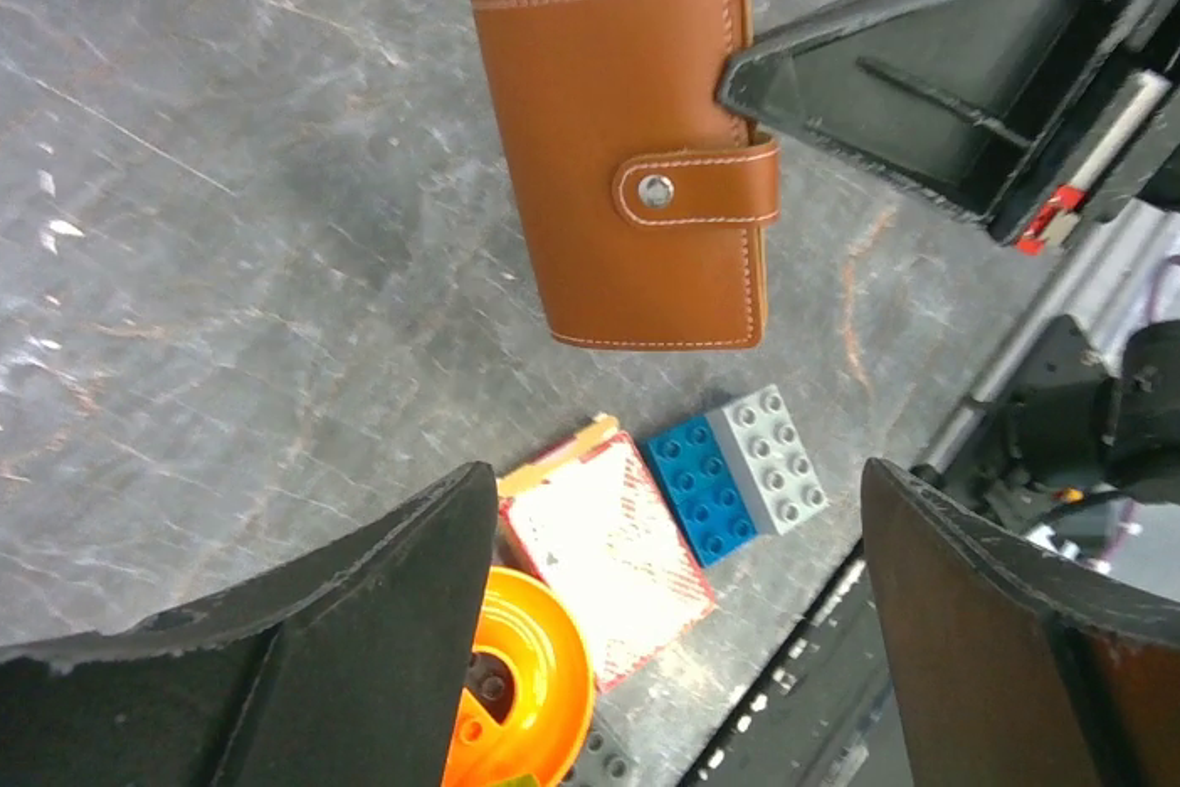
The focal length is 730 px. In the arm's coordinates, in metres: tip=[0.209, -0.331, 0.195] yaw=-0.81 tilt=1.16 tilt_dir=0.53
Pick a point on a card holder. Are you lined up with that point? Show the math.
Card holder: at (626, 165)
Spot straight below the gripper: (483, 516)
Gap right in the image ≈ 0.001 m
Gap up in the image ≈ 0.087 m
Image right, in the arm's axes = (cos(yaw), sin(yaw)) = (cos(-0.81), sin(-0.81)) = (0.689, -0.724)
Image up, in the arm's axes = (-sin(yaw), cos(yaw)) = (0.724, 0.689)
Move = gap right * image right + gap up * image up = 0.001 * (0.689, -0.724) + 0.087 * (0.724, 0.689) = (0.064, 0.059) m
New position = tip + move = (0.209, -0.331) + (0.064, 0.059) = (0.273, -0.272) m
Distance to move = sqrt(0.064^2 + 0.059^2) = 0.087 m
Lined up (within 0.02 m)? 0.087 >= 0.02, so no
